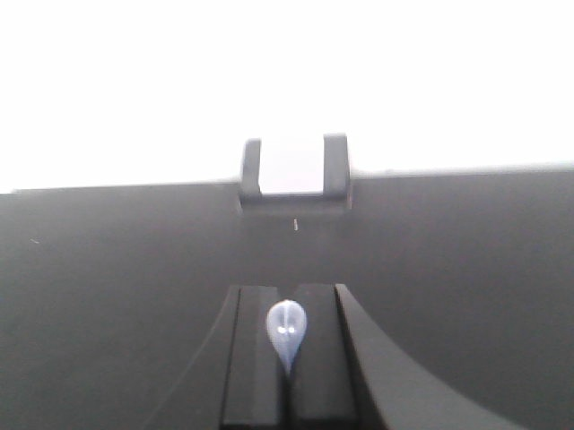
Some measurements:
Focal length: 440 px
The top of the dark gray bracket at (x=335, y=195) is 0.065 m above the table.
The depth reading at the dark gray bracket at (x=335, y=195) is 0.587 m.
